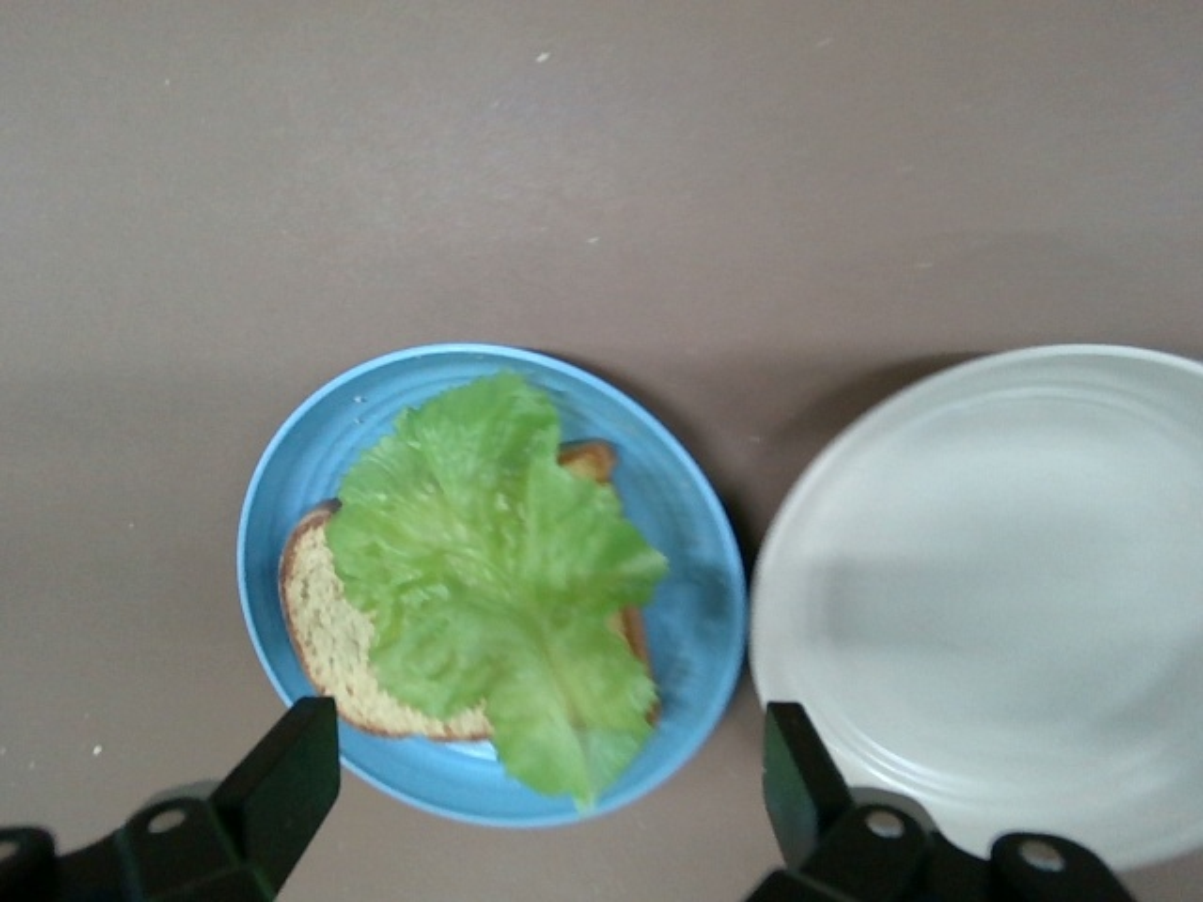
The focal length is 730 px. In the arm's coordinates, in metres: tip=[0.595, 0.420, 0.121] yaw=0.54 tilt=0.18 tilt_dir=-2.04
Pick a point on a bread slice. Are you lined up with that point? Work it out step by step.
Bread slice: pixel (335, 649)
Where the gripper would land: (613, 571)
Error right in the image: about -0.107 m
Error up in the image: about -0.037 m
Image right, in the arm's axes = (cos(yaw), sin(yaw)) = (cos(0.54), sin(0.54)) = (0.858, 0.514)
Image up, in the arm's axes = (-sin(yaw), cos(yaw)) = (-0.514, 0.858)
Move = error right * image right + error up * image up = -0.107 * (0.858, 0.514) + (-0.037) * (-0.514, 0.858) = (-0.073, -0.087) m
Target = tip + move = (0.595, 0.420) + (-0.073, -0.087) = (0.522, 0.333) m
Distance to move = sqrt((-0.073)^2 + (-0.087)^2) = 0.114 m
Lined up (within 0.02 m)? 0.114 >= 0.02, so no
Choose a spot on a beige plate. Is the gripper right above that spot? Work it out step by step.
Beige plate: pixel (997, 583)
Where the gripper would land: (613, 571)
Error right in the image: about 0.137 m
Error up in the image: about -0.010 m
Image right, in the arm's axes = (cos(yaw), sin(yaw)) = (cos(0.54), sin(0.54)) = (0.858, 0.514)
Image up, in the arm's axes = (-sin(yaw), cos(yaw)) = (-0.514, 0.858)
Move = error right * image right + error up * image up = 0.137 * (0.858, 0.514) + (-0.010) * (-0.514, 0.858) = (0.123, 0.062) m
Target = tip + move = (0.595, 0.420) + (0.123, 0.062) = (0.718, 0.482) m
Distance to move = sqrt(0.123^2 + 0.062^2) = 0.138 m
Lined up (within 0.02 m)? 0.138 >= 0.02, so no
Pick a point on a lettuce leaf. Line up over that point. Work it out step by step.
Lettuce leaf: pixel (506, 574)
Where the gripper would land: (613, 571)
Error right in the image: about -0.036 m
Error up in the image: about 0.000 m
Image right, in the arm's axes = (cos(yaw), sin(yaw)) = (cos(0.54), sin(0.54)) = (0.858, 0.514)
Image up, in the arm's axes = (-sin(yaw), cos(yaw)) = (-0.514, 0.858)
Move = error right * image right + error up * image up = -0.036 * (0.858, 0.514) + 0.000 * (-0.514, 0.858) = (-0.031, -0.019) m
Target = tip + move = (0.595, 0.420) + (-0.031, -0.019) = (0.564, 0.401) m
Distance to move = sqrt((-0.031)^2 + (-0.019)^2) = 0.036 m
Already lined up (within 0.02 m)? 0.036 >= 0.02, so no
